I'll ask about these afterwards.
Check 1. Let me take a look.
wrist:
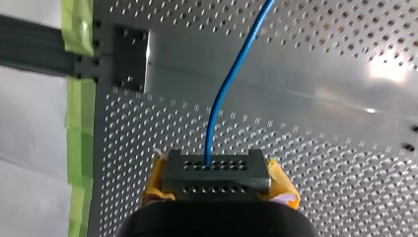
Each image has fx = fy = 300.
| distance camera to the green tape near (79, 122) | 526 mm |
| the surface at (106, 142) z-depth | 530 mm |
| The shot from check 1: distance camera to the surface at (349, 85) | 429 mm |
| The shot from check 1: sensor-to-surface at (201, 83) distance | 465 mm |
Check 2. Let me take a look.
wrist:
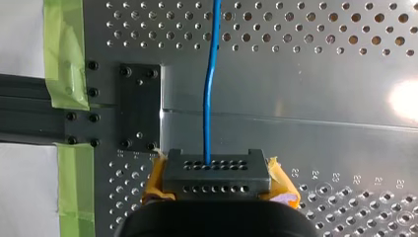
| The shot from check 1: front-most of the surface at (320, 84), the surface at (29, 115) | the surface at (320, 84) |
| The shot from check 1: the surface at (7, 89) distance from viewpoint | 529 mm |
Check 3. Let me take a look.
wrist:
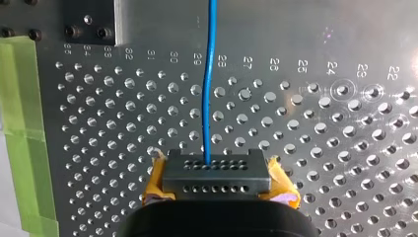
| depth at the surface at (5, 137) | 311 mm |
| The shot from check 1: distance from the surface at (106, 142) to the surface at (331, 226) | 418 mm |
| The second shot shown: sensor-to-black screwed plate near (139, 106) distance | 331 mm |
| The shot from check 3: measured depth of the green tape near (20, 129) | 303 mm |
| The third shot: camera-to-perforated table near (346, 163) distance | 229 mm |
